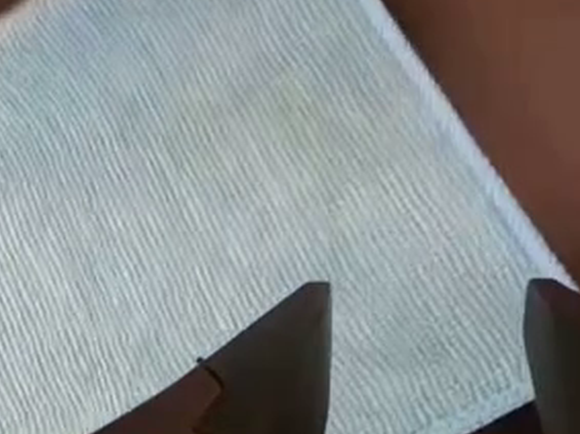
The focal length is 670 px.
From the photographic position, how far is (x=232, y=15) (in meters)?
0.171

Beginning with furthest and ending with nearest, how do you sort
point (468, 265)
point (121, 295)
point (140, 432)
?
point (121, 295) > point (468, 265) > point (140, 432)

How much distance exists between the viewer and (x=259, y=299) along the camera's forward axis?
16.0cm

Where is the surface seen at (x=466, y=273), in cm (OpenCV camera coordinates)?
(3.9, 1.2, 14.3)

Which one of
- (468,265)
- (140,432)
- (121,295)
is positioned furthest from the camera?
(121,295)

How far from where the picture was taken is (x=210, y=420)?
63 mm

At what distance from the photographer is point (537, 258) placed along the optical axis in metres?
0.137

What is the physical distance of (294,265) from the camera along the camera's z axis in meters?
0.157

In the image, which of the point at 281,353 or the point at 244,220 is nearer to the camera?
the point at 281,353

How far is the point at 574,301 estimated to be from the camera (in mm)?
91

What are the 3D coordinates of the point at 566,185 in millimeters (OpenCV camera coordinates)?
(60, -7, 139)

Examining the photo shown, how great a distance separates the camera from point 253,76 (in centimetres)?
16.7

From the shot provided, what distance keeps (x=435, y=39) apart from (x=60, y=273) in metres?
0.113

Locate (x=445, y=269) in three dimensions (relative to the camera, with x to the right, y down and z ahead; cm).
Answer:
(3.5, 1.1, 14.4)

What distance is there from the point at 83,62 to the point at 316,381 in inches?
5.20

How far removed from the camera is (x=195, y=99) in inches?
6.78

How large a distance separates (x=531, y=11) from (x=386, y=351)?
8.4 cm

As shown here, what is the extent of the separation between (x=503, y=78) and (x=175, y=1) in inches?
3.48

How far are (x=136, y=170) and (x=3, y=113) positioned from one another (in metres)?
0.049

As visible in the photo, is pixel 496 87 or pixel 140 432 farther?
pixel 496 87

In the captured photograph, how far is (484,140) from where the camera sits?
5.78 inches

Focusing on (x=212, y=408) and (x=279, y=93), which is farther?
(x=279, y=93)

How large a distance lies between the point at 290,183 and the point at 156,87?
0.152ft
